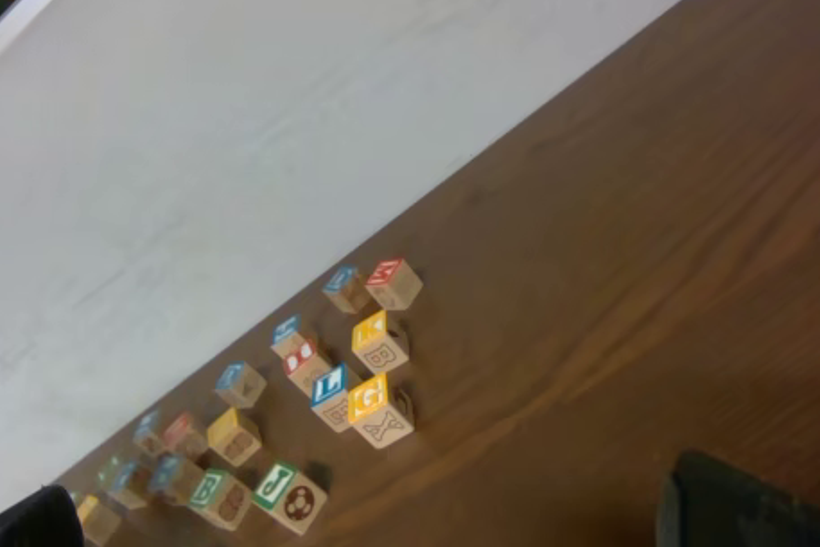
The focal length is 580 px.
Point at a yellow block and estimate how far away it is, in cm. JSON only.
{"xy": [368, 393], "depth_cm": 36.4}
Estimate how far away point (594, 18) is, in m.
0.53
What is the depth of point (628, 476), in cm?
25.2
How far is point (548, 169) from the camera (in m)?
0.48
